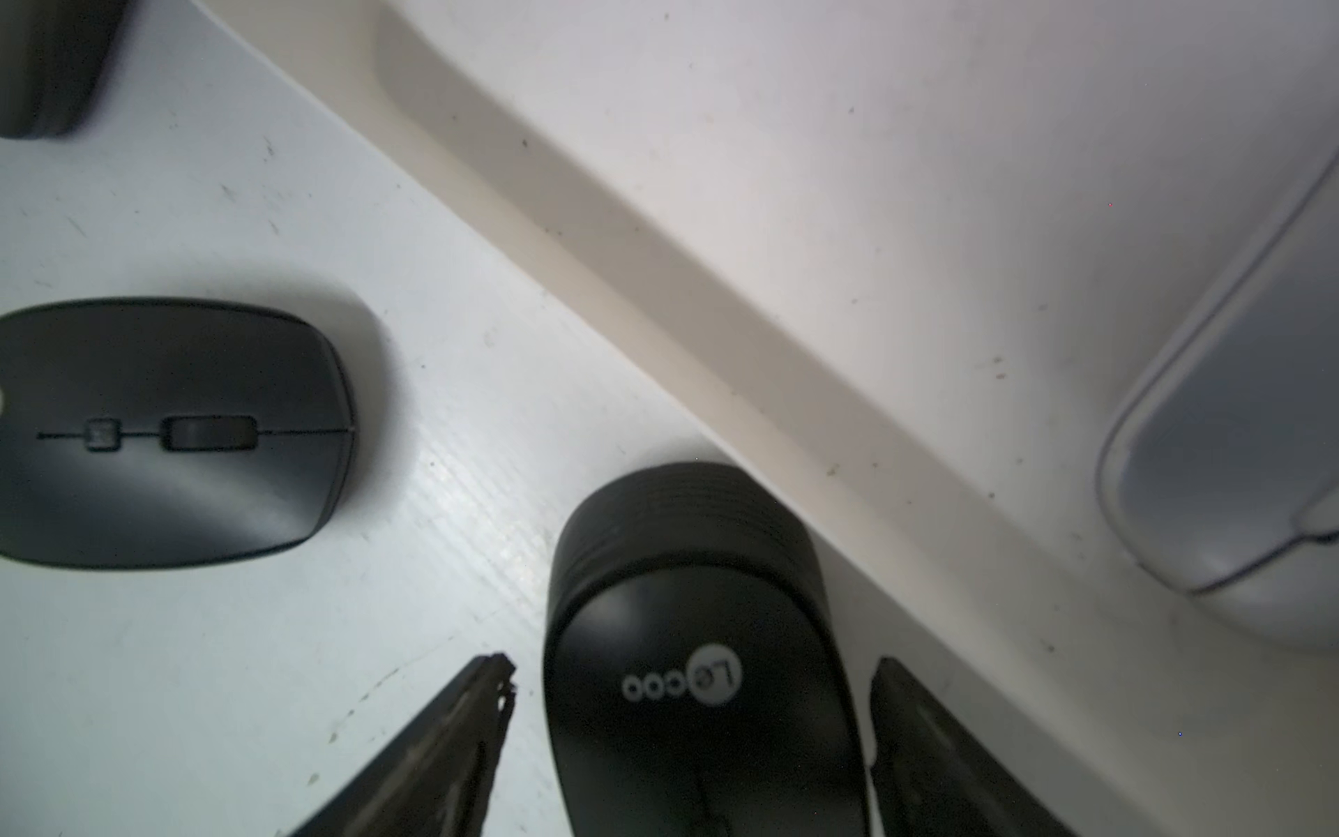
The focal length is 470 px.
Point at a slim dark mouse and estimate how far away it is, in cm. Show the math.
Location: (178, 434)
Endpoints: (177, 300), (177, 566)
Apparent size = 566 - 300 = 266 px
Physical size ≈ 5.3 cm
Distance = focal length × physical size / apparent size = 470 × 5.3 / 266 = 9.4 cm
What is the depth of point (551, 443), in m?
0.11
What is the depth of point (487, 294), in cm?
11.4
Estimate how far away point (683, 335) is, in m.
0.11
